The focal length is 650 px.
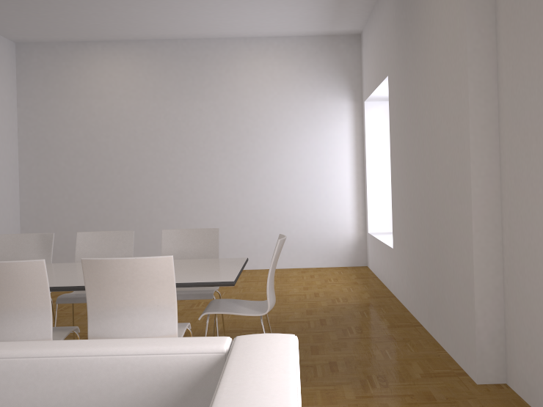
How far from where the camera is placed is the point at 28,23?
342 inches

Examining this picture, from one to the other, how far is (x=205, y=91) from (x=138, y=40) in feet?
4.15

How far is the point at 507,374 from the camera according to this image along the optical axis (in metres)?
3.99

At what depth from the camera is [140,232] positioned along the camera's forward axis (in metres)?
9.88

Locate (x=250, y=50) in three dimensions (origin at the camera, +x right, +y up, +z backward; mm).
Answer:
(-314, 2299, -9743)

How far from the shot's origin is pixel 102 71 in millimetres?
9822

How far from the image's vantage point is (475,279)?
4.01 meters

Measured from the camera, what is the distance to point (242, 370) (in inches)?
59.8

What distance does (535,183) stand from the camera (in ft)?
11.2

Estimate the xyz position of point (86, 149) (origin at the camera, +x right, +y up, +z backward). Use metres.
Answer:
(-2.76, 0.81, -9.86)

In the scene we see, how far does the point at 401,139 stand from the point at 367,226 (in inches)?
131

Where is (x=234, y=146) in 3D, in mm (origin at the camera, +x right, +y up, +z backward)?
(-555, 863, -9798)

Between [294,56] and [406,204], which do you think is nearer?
[406,204]

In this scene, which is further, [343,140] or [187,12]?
[343,140]

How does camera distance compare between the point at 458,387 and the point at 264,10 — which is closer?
the point at 458,387

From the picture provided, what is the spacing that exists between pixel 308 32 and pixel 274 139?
166cm

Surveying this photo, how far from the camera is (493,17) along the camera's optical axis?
3957mm

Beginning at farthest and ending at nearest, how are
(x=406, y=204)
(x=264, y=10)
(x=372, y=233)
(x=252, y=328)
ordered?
(x=372, y=233) > (x=264, y=10) > (x=406, y=204) > (x=252, y=328)

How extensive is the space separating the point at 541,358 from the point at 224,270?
1976 mm

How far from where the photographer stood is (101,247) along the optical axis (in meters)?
5.45

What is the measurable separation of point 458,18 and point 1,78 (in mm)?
7268

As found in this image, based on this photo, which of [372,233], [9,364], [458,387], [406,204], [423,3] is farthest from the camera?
[372,233]

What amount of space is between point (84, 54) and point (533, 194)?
26.1ft
